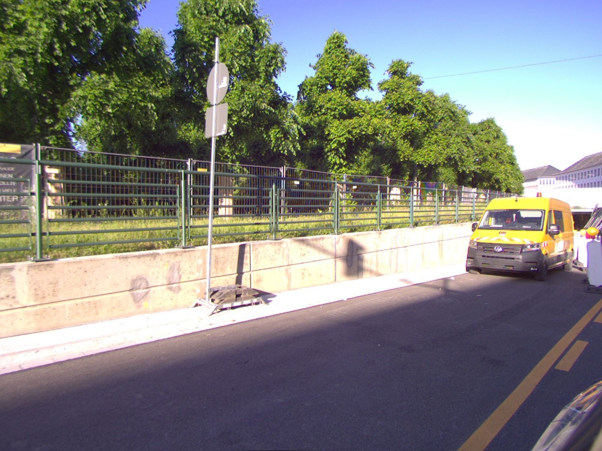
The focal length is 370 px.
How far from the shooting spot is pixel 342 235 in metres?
8.79

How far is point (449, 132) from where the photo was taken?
25.7m

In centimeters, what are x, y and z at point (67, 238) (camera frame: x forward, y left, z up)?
(563, 366, -20)

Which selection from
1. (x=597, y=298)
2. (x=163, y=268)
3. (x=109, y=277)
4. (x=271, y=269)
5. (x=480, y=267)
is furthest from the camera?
(x=480, y=267)

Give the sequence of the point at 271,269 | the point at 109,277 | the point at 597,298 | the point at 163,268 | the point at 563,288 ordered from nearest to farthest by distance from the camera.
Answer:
1. the point at 109,277
2. the point at 163,268
3. the point at 271,269
4. the point at 597,298
5. the point at 563,288

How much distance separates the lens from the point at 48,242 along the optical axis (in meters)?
5.46

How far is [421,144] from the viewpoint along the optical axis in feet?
88.0

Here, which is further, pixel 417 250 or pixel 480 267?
pixel 480 267

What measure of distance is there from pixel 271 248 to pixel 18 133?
51.6 feet

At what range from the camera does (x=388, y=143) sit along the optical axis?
23.8 m

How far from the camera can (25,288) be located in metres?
4.23

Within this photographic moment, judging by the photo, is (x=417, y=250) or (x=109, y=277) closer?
(x=109, y=277)

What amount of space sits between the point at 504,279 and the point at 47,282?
1097 centimetres

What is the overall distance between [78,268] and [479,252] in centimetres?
1075

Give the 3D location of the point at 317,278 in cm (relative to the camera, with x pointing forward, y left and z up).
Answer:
(812, -34, -111)

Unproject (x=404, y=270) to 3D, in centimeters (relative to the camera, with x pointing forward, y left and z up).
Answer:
(1090, -294, -124)

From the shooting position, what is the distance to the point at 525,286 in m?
9.56

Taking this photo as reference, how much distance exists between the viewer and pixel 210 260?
5.82m

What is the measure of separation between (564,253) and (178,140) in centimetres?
1756

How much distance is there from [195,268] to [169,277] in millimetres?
455

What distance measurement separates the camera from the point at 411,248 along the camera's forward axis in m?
11.3

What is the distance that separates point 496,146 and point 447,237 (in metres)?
31.8
